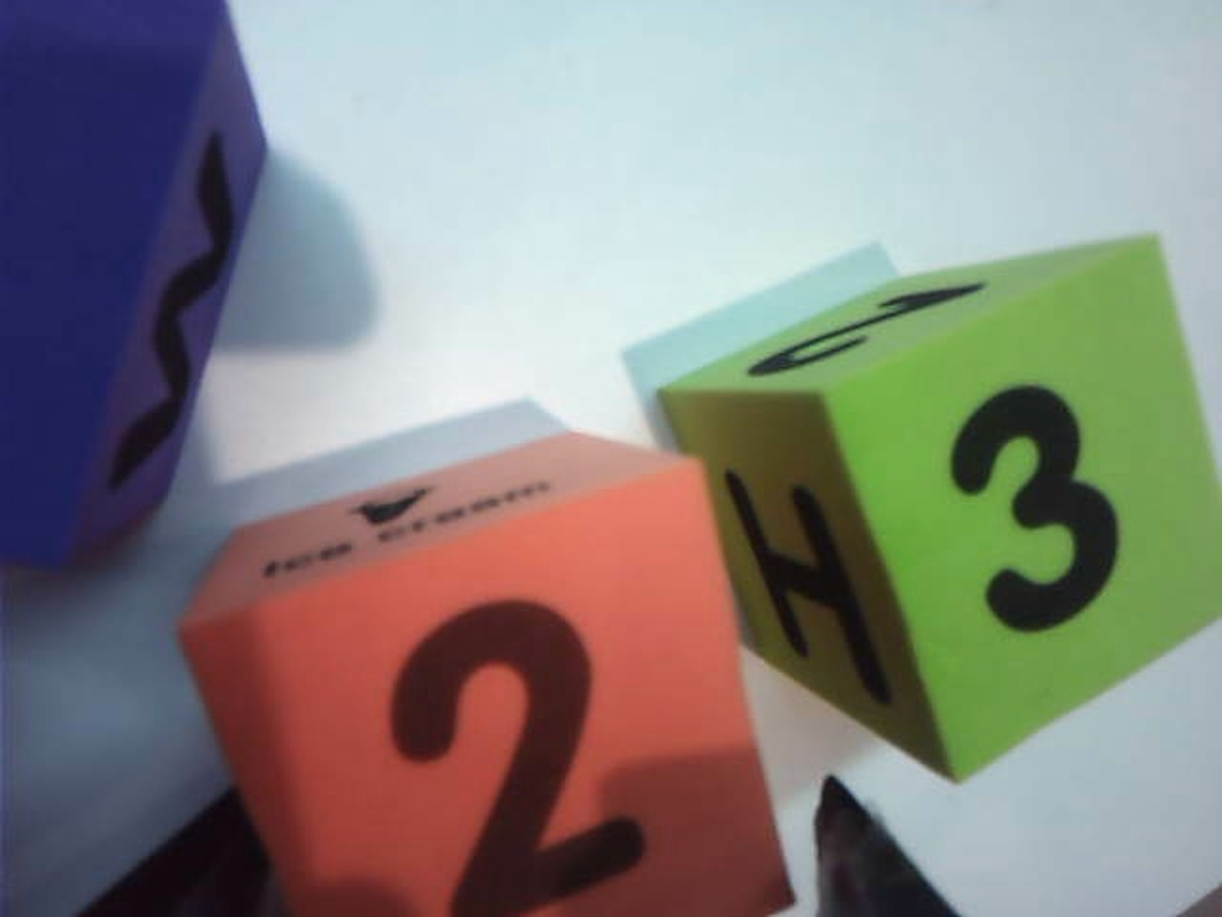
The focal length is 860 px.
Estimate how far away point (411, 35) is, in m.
0.12
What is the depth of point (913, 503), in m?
0.09
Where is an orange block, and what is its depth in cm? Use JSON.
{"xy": [487, 709], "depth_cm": 8.0}
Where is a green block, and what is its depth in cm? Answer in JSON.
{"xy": [955, 537], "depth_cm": 9.7}
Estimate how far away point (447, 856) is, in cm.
8.1
